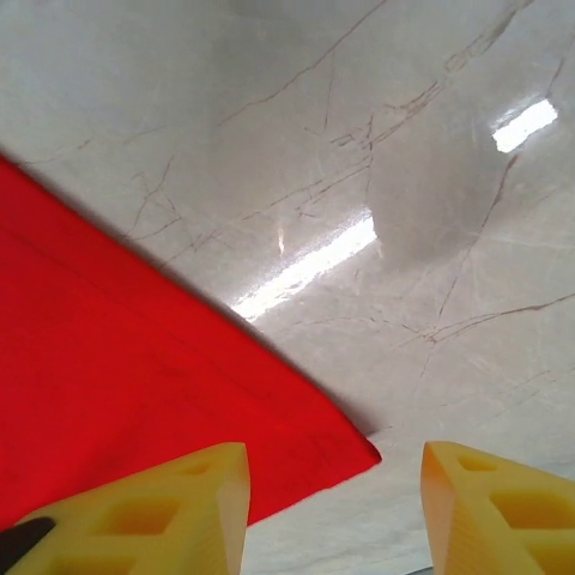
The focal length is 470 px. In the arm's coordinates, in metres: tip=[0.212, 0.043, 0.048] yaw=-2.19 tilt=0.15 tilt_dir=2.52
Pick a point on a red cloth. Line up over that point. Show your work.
Red cloth: pixel (96, 374)
Where the gripper would land: (332, 333)
Gap right in the picture ≈ -0.068 m
Gap up in the picture ≈ -0.014 m
Picture right, in the arm's axes = (cos(yaw), sin(yaw)) = (cos(-2.19), sin(-2.19)) = (-0.580, -0.814)
Picture up, in the arm's axes = (-sin(yaw), cos(yaw)) = (0.814, -0.580)
Move = gap right × picture right + gap up × picture up = -0.068 × (-0.580, -0.814) + (-0.014) × (0.814, -0.580) = (0.028, 0.063) m
New position = tip + move = (0.212, 0.043) + (0.028, 0.063) = (0.240, 0.106) m
Distance to move = √(0.028² + 0.063²) = 0.069 m
Lined up before moving (within 0.02 m)? 0.069 ≥ 0.02, so no
